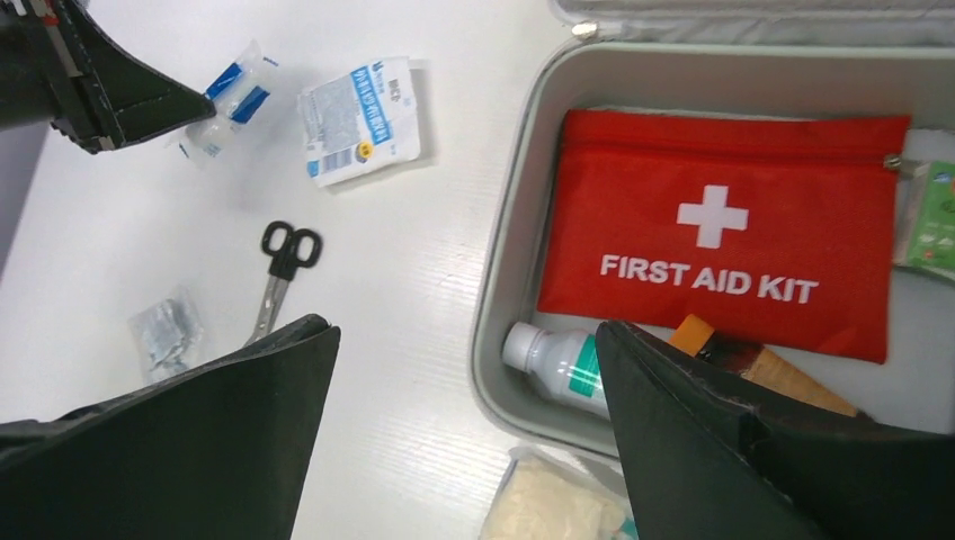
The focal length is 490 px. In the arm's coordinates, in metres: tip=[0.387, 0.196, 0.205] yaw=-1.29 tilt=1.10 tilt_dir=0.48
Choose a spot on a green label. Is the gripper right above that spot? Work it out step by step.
Green label: pixel (585, 371)
Spot straight below the gripper: (560, 343)
Offset right in the image ≈ 0.015 m
Offset up in the image ≈ -0.017 m
Image right, in the arm's axes = (cos(yaw), sin(yaw)) = (cos(-1.29), sin(-1.29)) = (0.277, -0.961)
Image up, in the arm's axes = (-sin(yaw), cos(yaw)) = (0.961, 0.277)
Move = offset right * image right + offset up * image up = 0.015 * (0.277, -0.961) + (-0.017) * (0.961, 0.277) = (-0.012, -0.019) m
New position = tip + move = (0.387, 0.196) + (-0.012, -0.019) = (0.375, 0.177) m
Distance to move = sqrt((-0.012)^2 + (-0.019)^2) = 0.022 m
Lined up (within 0.02 m)? 0.022 >= 0.02, so no
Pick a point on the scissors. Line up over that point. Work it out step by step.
Scissors: pixel (286, 253)
Spot straight below the gripper: (560, 343)
Offset right in the image ≈ -0.240 m
Offset up in the image ≈ 0.080 m
Image right, in the arm's axes = (cos(yaw), sin(yaw)) = (cos(-1.29), sin(-1.29)) = (0.277, -0.961)
Image up, in the arm's axes = (-sin(yaw), cos(yaw)) = (0.961, 0.277)
Move = offset right * image right + offset up * image up = -0.240 * (0.277, -0.961) + 0.080 * (0.961, 0.277) = (0.010, 0.253) m
New position = tip + move = (0.387, 0.196) + (0.010, 0.253) = (0.397, 0.449) m
Distance to move = sqrt(0.010^2 + 0.253^2) = 0.253 m
Already lined up (within 0.02 m)? 0.253 >= 0.02, so no
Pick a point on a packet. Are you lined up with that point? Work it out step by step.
Packet: pixel (359, 109)
Spot straight below the gripper: (560, 343)
Offset right in the image ≈ -0.162 m
Offset up in the image ≈ 0.191 m
Image right, in the arm's axes = (cos(yaw), sin(yaw)) = (cos(-1.29), sin(-1.29)) = (0.277, -0.961)
Image up, in the arm's axes = (-sin(yaw), cos(yaw)) = (0.961, 0.277)
Move = offset right * image right + offset up * image up = -0.162 * (0.277, -0.961) + 0.191 * (0.961, 0.277) = (0.139, 0.209) m
New position = tip + move = (0.387, 0.196) + (0.139, 0.209) = (0.526, 0.405) m
Distance to move = sqrt(0.139^2 + 0.209^2) = 0.251 m
Lined up (within 0.02 m)? 0.251 >= 0.02, so no
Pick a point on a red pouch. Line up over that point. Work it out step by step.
Red pouch: pixel (724, 216)
Spot straight below the gripper: (560, 343)
Offset right in the image ≈ 0.095 m
Offset up in the image ≈ 0.070 m
Image right, in the arm's axes = (cos(yaw), sin(yaw)) = (cos(-1.29), sin(-1.29)) = (0.277, -0.961)
Image up, in the arm's axes = (-sin(yaw), cos(yaw)) = (0.961, 0.277)
Move = offset right * image right + offset up * image up = 0.095 * (0.277, -0.961) + 0.070 * (0.961, 0.277) = (0.094, -0.072) m
New position = tip + move = (0.387, 0.196) + (0.094, -0.072) = (0.481, 0.124) m
Distance to move = sqrt(0.094^2 + (-0.072)^2) = 0.118 m
Already lined up (within 0.02 m)? 0.118 >= 0.02, so no
